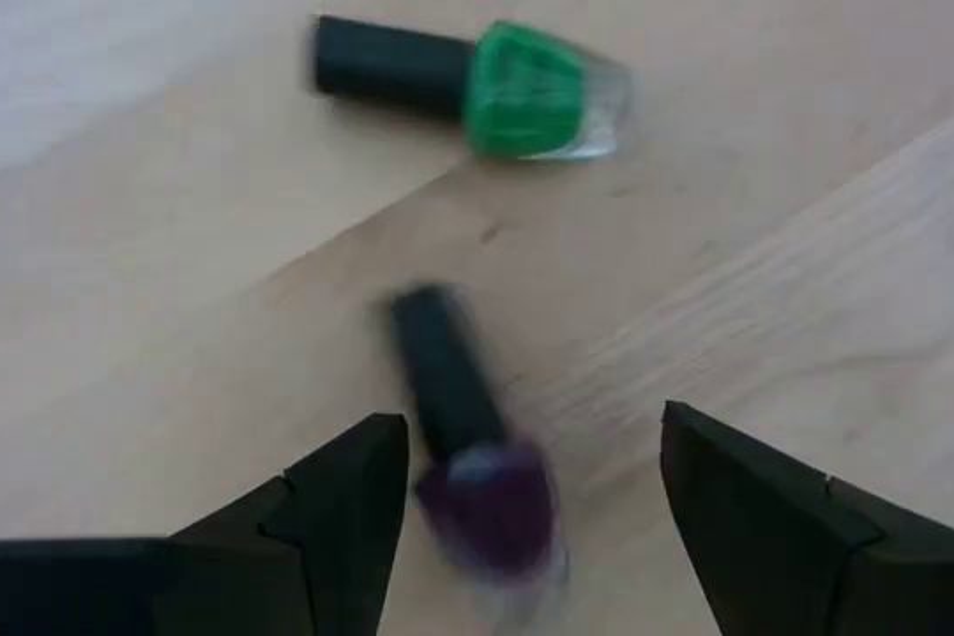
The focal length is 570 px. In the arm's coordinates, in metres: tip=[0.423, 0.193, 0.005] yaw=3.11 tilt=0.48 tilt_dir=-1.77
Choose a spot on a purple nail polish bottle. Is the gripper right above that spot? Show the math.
Purple nail polish bottle: pixel (484, 486)
Where the gripper would land: (529, 423)
Offset right in the picture ~ -0.010 m
Offset up in the picture ~ -0.010 m
Picture right, in the arm's axes = (cos(yaw), sin(yaw)) = (cos(3.11), sin(3.11)) = (-1.000, 0.032)
Picture up, in the arm's axes = (-sin(yaw), cos(yaw)) = (-0.032, -1.000)
Move = offset right * picture right + offset up * picture up = -0.010 * (-1.000, 0.032) + (-0.010) * (-0.032, -1.000) = (0.010, 0.010) m
Target = tip + move = (0.423, 0.193) + (0.010, 0.010) = (0.433, 0.203) m
Distance to move = sqrt(0.010**2 + 0.010**2) = 0.014 m
Lined up (within 0.02 m)? 0.014 < 0.02, so yes
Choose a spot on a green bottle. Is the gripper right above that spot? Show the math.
Green bottle: pixel (532, 90)
Where the gripper would land: (529, 423)
Offset right in the picture ~ -0.002 m
Offset up in the picture ~ 0.062 m
Picture right, in the arm's axes = (cos(yaw), sin(yaw)) = (cos(3.11), sin(3.11)) = (-1.000, 0.032)
Picture up, in the arm's axes = (-sin(yaw), cos(yaw)) = (-0.032, -1.000)
Move = offset right * picture right + offset up * picture up = -0.002 * (-1.000, 0.032) + 0.062 * (-0.032, -1.000) = (0.000, -0.062) m
Target = tip + move = (0.423, 0.193) + (0.000, -0.062) = (0.423, 0.131) m
Distance to move = sqrt(0.000**2 + (-0.062)**2) = 0.062 m
Lined up (within 0.02 m)? 0.062 >= 0.02, so no
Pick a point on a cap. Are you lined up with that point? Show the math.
Cap: pixel (398, 68)
Where the gripper would land: (529, 423)
Offset right in the picture ~ -0.026 m
Offset up in the picture ~ 0.067 m
Picture right, in the arm's axes = (cos(yaw), sin(yaw)) = (cos(3.11), sin(3.11)) = (-1.000, 0.032)
Picture up, in the arm's axes = (-sin(yaw), cos(yaw)) = (-0.032, -1.000)
Move = offset right * picture right + offset up * picture up = -0.026 * (-1.000, 0.032) + 0.067 * (-0.032, -1.000) = (0.024, -0.068) m
Target = tip + move = (0.423, 0.193) + (0.024, -0.068) = (0.447, 0.125) m
Distance to move = sqrt(0.024**2 + (-0.068)**2) = 0.072 m
Lined up (within 0.02 m)? 0.072 >= 0.02, so no
